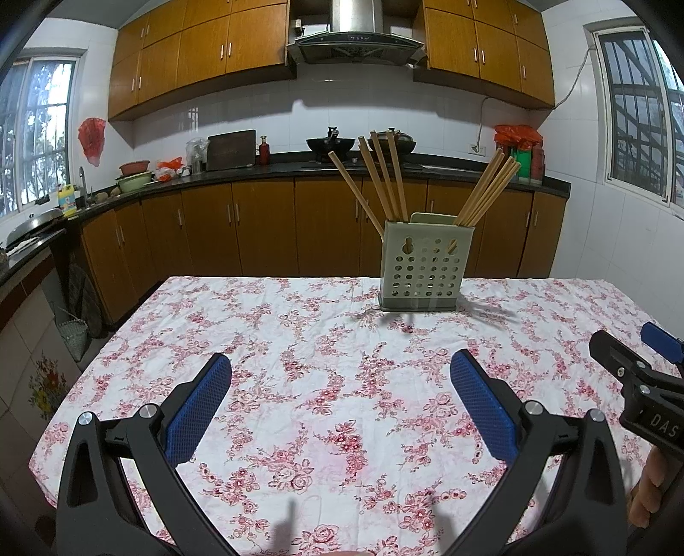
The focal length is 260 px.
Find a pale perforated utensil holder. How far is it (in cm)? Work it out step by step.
Pixel: (421, 276)
Edges: (422, 310), (430, 213)
Size in pixels = √((430 − 422)² + (310 − 213)²) = 97 px
True size ≈ 15.7 cm
Depth = focal length × true size ÷ size in pixels = 260 × 15.7 ÷ 97 = 42.1 cm
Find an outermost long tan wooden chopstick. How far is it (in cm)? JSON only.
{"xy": [362, 140], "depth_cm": 27.5}
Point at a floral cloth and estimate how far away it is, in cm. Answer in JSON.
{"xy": [340, 439], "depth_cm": 21.9}
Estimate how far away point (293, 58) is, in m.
1.367
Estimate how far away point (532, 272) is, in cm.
164.8
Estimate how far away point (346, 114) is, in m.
1.701
